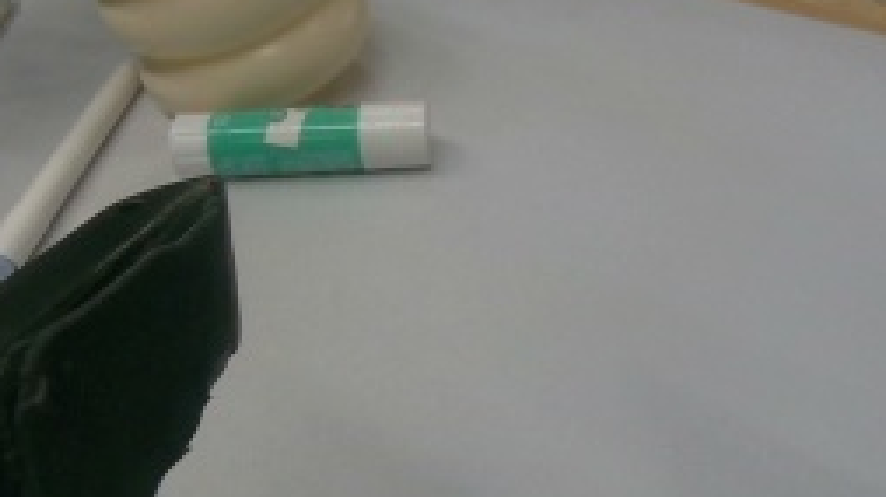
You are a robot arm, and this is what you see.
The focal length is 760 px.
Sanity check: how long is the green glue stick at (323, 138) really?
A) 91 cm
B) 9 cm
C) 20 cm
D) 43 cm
B
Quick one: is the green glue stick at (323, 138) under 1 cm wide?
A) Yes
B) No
B
